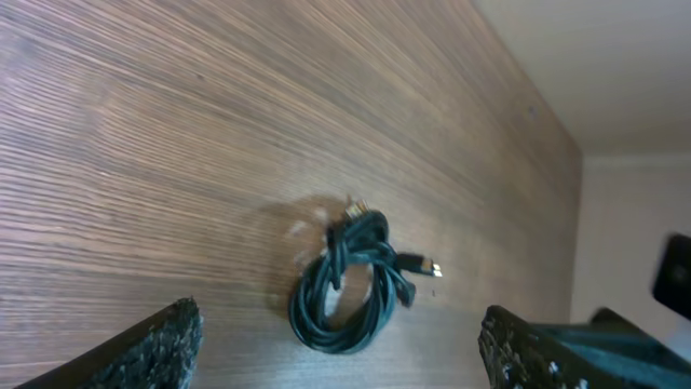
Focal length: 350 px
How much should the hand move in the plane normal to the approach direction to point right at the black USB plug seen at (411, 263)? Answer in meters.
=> right 0.062 m and down 0.129 m
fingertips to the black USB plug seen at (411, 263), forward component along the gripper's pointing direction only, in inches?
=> 7.7 in
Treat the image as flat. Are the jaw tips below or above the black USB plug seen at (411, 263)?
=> below
